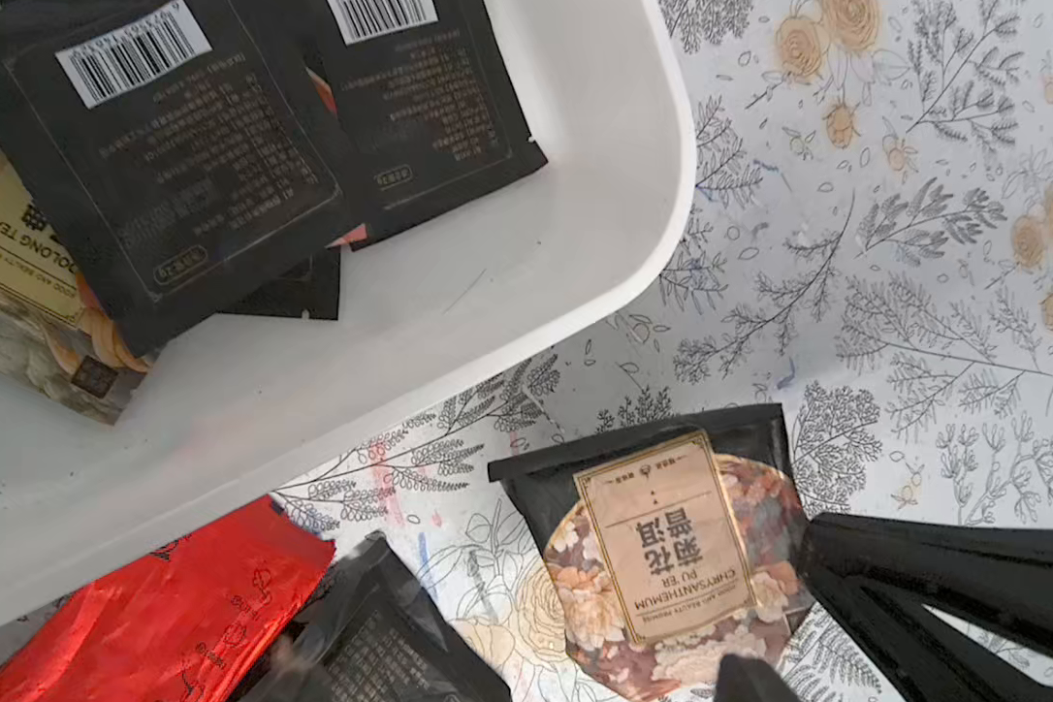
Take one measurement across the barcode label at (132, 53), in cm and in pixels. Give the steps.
Real size ≈ 3.5 cm
Edges: (71, 82), (198, 24)
Size in the image = √((198 − 71)² + (82 − 24)²) = 140 px
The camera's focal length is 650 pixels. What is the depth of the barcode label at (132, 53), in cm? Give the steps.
Distance from the camera = focal length × real size ÷ size in the image = 650 × 3.5 ÷ 140 = 16.2 cm
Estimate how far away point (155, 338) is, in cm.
17.0
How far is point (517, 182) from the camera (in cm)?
24.0
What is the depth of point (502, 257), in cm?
23.4
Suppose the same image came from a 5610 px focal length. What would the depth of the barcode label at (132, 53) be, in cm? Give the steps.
Distance from the camera = focal length × real size ÷ size in the image = 5610 × 3.5 ÷ 140 = 140.2 cm
